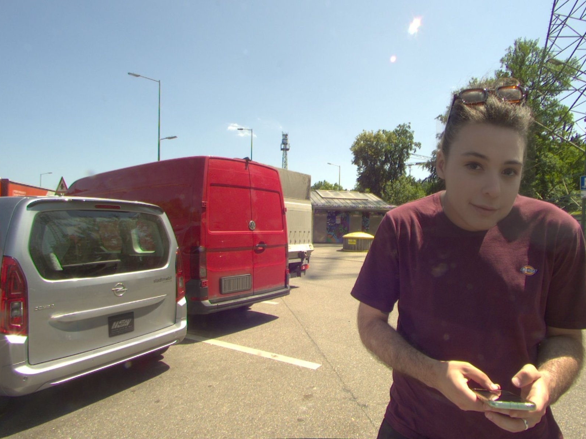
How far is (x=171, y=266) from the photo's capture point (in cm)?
394

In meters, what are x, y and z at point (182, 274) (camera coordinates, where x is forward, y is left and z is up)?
(4.06, 1.29, -0.60)

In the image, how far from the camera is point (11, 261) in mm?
2789

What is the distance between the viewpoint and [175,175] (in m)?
5.39

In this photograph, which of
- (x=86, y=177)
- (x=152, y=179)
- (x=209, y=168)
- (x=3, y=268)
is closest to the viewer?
(x=3, y=268)

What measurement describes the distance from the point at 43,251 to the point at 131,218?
810 millimetres

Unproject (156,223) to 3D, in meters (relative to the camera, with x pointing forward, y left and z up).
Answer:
(3.84, 1.49, -0.04)

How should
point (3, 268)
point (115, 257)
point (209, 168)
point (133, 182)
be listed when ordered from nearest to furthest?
point (3, 268)
point (115, 257)
point (209, 168)
point (133, 182)

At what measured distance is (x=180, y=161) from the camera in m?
5.39

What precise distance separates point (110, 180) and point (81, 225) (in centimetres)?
380

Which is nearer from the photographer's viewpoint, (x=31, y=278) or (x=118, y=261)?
(x=31, y=278)

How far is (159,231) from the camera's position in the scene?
3.92 metres

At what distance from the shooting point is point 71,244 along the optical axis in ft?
10.2

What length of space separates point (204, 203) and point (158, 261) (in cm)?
128

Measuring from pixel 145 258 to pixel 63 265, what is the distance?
0.72 metres

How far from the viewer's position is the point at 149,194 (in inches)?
226

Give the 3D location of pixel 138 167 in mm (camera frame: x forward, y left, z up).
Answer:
(6096, 2657, 824)

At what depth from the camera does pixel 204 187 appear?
5.01 metres

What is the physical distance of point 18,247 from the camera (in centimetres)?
284

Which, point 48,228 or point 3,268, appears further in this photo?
point 48,228

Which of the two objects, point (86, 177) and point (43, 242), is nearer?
point (43, 242)

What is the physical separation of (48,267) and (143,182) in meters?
3.20

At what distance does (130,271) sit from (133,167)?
3200 millimetres
